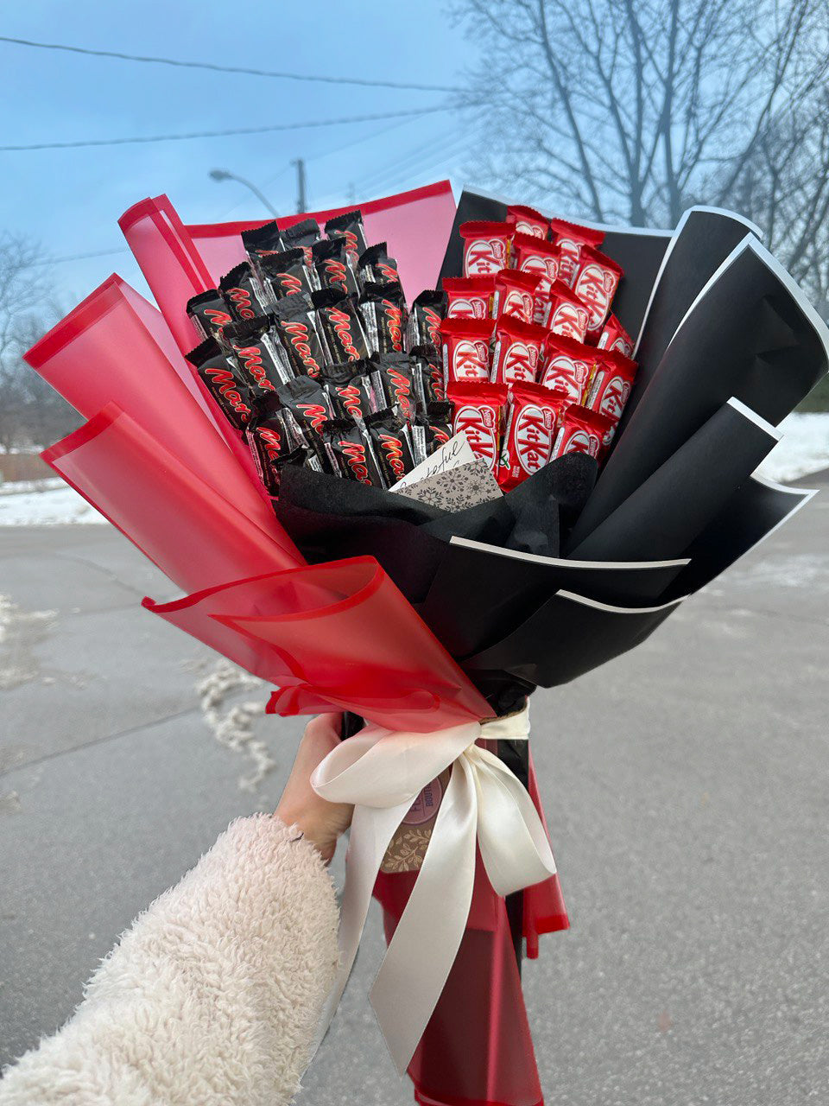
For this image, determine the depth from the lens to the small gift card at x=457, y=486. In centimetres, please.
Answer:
It's about 68.0 centimeters away.
